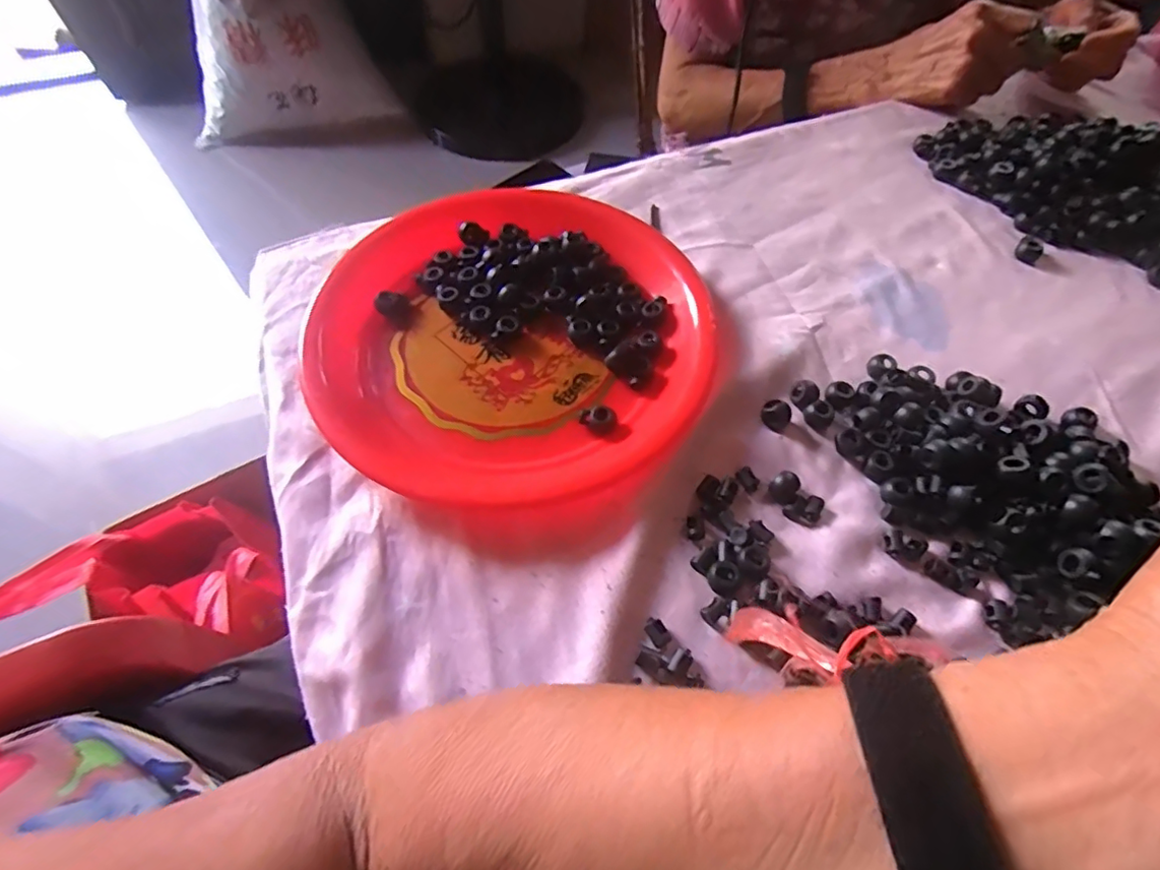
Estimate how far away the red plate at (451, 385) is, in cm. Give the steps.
Opposite edges: (301, 349), (718, 349)
Real span: about 27.4 cm
Span in the image = 718 - 301 = 417 px
Focal length: about 570 px
Depth = focal length * real span / span in the image = 570 * 27.4 / 417 = 37.5 cm
